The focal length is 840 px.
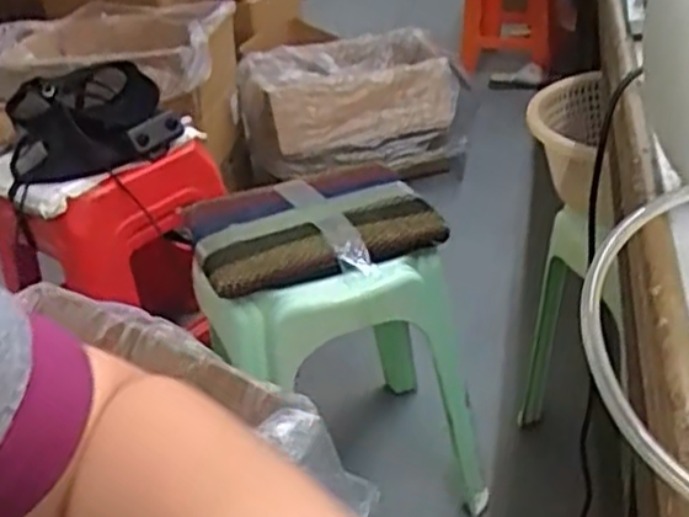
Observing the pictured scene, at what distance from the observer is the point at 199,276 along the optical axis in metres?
1.08

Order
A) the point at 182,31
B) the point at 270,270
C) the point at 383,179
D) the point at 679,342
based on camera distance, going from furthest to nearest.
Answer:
the point at 182,31 > the point at 383,179 > the point at 270,270 > the point at 679,342

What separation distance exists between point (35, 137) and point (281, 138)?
2.675 ft

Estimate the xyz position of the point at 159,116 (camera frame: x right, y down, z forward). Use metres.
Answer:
(-0.296, -0.227, 1.351)

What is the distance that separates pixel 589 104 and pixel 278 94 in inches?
41.48

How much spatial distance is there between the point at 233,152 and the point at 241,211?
1082mm

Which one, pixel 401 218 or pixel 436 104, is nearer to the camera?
pixel 401 218

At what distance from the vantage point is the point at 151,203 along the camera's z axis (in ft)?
4.34

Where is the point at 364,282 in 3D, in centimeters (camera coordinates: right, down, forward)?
(2.5, 2.9, 101.5)

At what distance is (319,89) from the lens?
2087 millimetres

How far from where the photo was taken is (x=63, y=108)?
1345 millimetres

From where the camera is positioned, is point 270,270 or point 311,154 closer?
point 270,270

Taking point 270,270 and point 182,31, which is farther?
point 182,31

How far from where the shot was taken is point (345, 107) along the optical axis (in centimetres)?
211.0

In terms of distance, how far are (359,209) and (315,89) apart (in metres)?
1.07

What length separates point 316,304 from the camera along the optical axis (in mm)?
1005

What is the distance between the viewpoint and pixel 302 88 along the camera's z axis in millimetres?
2098

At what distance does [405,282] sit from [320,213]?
0.16m

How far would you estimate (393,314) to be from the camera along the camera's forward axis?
0.99 metres

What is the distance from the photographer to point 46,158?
53.17 inches

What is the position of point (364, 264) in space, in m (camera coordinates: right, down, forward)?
(0.025, 0.007, 1.027)

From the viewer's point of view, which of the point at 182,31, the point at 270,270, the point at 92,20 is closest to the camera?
the point at 270,270

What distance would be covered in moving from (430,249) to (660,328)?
0.69 meters
